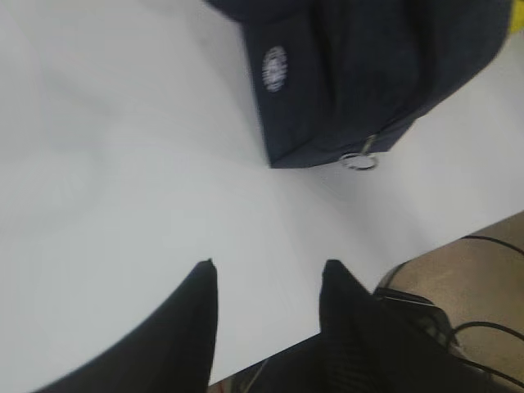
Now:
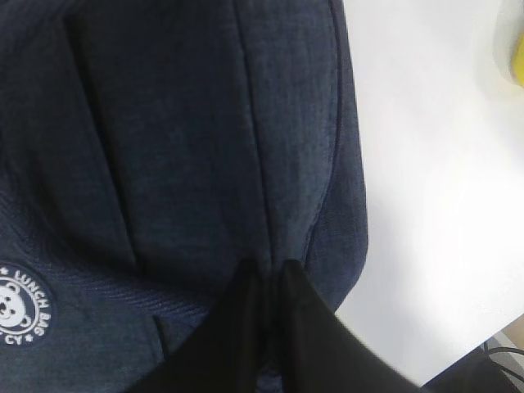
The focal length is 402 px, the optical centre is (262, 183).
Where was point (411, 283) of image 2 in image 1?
[381, 168]
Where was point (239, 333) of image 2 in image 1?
on the gripper
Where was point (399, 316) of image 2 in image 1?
[370, 195]
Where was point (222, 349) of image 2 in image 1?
on the gripper
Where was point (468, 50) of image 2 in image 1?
out of view
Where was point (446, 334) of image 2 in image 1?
[414, 223]
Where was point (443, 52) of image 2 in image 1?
out of view
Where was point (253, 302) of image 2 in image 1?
on the gripper
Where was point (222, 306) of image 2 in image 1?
on the gripper
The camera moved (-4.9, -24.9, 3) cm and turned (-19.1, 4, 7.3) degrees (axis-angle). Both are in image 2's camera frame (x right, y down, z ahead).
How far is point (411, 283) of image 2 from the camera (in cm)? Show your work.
Match in image 1: (381, 168)
Lens distortion: small
Corrected for the turn = (381, 168) rotated by (19.1, -4, -7.3) degrees = (347, 14)
Parallax in y = 14 - 283 = -269 px
Pixels from centre = 14 - 183 = -169 px
Depth = (focal length * move down - pixels from centre * move ahead) / parallax = (402 * (-24.9) - (-169) * 3) / (-269) = (-10009.8 - (-507)) / (-269) = -9502.8 / (-269) = 35.3 cm
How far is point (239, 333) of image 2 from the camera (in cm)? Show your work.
Match in image 1: it moves with the camera, so can't triangulate
Estimated depth ≈ 8.0 cm
